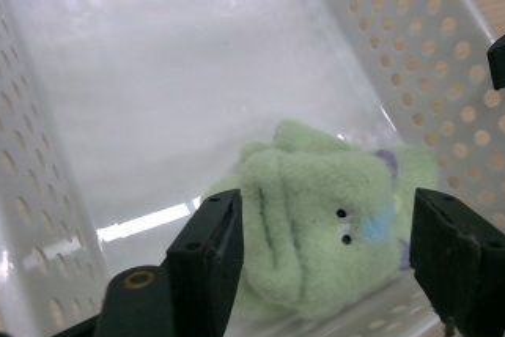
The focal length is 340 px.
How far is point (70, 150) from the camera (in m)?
0.163
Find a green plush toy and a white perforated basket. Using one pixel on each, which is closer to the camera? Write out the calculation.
Green plush toy: at (328, 191), depth ≈ 13.7 cm
White perforated basket: at (126, 90), depth ≈ 18.2 cm
Compare the depths: 13.7 < 18.2
Closer to the camera: green plush toy
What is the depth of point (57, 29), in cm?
17.9
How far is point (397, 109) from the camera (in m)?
0.228
